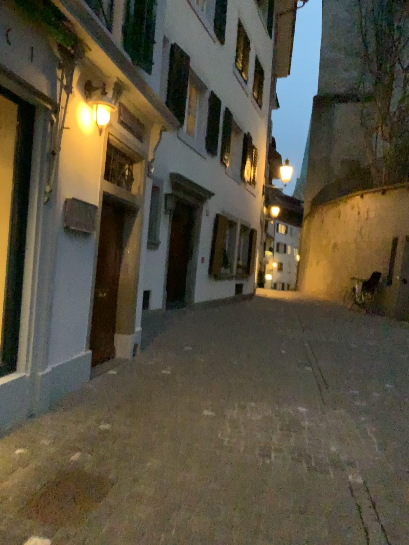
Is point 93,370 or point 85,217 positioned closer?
point 85,217

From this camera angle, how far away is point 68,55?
3502 millimetres

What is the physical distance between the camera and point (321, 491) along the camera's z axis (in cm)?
275

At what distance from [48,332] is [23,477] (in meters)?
1.33

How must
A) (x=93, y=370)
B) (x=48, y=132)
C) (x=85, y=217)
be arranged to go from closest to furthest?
(x=48, y=132), (x=85, y=217), (x=93, y=370)

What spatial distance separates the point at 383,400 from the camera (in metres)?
4.62

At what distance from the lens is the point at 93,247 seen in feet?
14.5

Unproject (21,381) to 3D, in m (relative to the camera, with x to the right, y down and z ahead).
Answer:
(-1.36, 0.86, 3.40)

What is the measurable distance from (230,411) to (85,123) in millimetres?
2822

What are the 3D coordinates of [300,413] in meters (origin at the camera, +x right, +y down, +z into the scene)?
(0.88, 1.33, 4.13)

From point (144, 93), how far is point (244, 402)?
3297mm

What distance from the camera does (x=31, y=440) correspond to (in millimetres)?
3043

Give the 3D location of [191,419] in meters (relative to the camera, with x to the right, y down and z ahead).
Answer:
(-0.10, 1.25, 3.71)

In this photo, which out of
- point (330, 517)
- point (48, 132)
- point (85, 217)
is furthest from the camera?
point (85, 217)

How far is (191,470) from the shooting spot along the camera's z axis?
2836mm

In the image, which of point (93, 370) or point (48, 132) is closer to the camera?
point (48, 132)

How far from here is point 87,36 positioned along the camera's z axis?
3.48 m

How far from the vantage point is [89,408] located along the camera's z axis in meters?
3.70

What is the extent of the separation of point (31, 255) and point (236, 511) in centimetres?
229

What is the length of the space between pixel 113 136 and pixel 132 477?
313 cm

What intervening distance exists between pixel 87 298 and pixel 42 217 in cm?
118

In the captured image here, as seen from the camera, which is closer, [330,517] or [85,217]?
[330,517]

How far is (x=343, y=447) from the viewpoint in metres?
3.46
